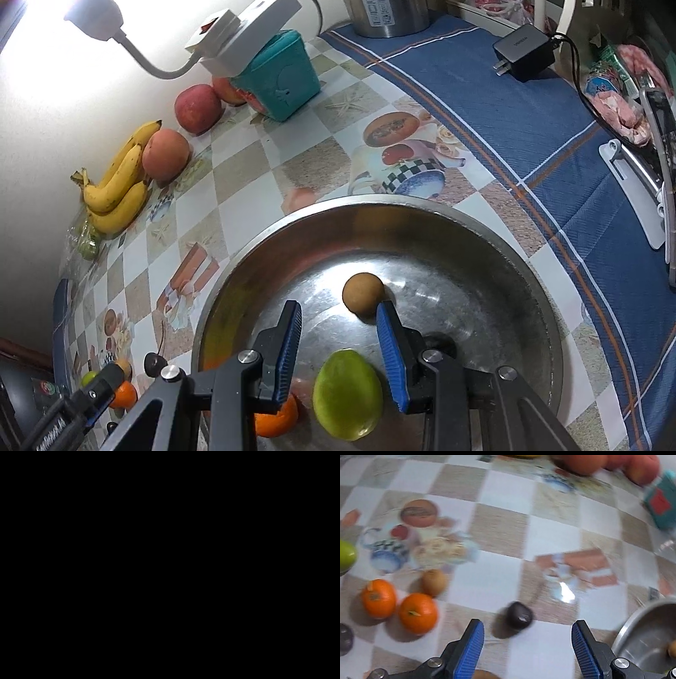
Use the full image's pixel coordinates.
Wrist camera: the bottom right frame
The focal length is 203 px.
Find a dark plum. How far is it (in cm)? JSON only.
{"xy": [519, 615], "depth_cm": 17.5}
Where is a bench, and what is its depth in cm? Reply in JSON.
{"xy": [508, 521], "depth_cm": 23.2}
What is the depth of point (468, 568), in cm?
20.0
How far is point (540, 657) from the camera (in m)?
0.182
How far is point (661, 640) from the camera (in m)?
0.217
